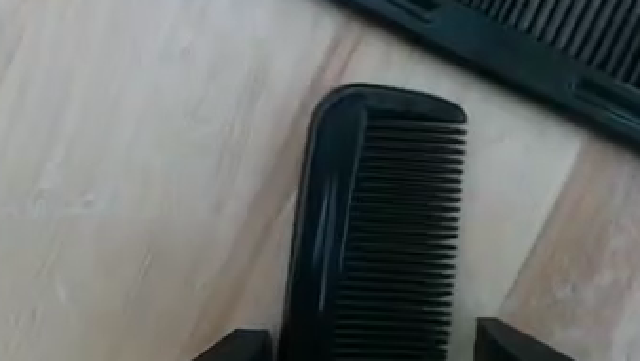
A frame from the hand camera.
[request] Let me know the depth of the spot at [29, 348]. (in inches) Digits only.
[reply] 3.7
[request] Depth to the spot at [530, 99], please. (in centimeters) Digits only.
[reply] 9.7
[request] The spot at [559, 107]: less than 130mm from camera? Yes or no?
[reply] yes
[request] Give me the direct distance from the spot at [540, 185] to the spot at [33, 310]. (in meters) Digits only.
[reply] 0.082
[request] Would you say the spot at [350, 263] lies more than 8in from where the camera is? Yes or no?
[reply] no
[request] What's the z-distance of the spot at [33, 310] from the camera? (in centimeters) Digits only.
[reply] 9.5
